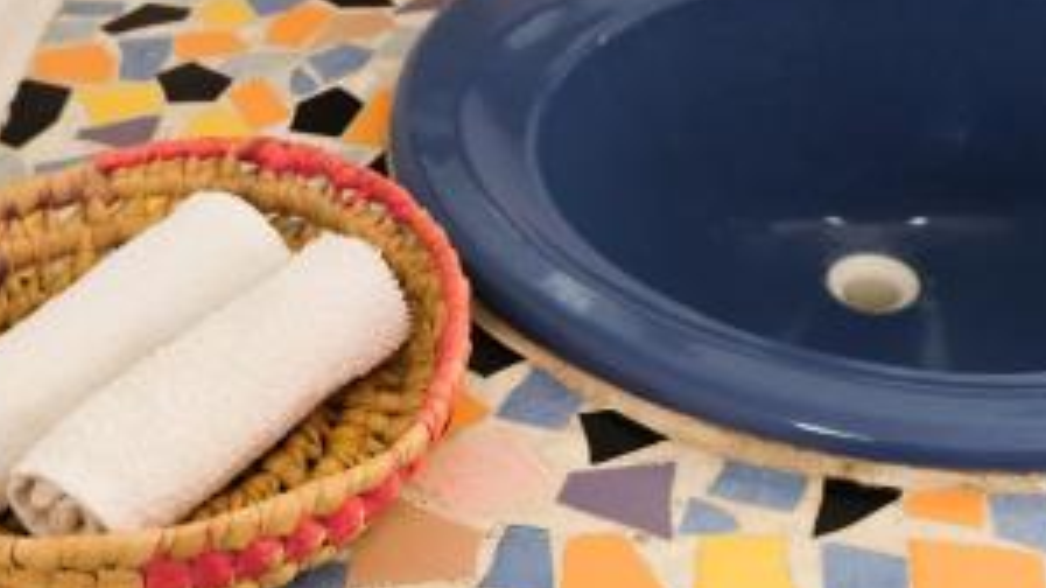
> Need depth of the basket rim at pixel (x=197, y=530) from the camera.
884 mm
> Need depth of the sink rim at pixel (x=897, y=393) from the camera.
1004 mm
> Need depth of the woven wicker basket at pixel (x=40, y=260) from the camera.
1039 mm
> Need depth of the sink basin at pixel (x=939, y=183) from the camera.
1379 mm
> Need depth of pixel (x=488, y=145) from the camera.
1133 mm
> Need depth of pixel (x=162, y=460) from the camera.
919 mm
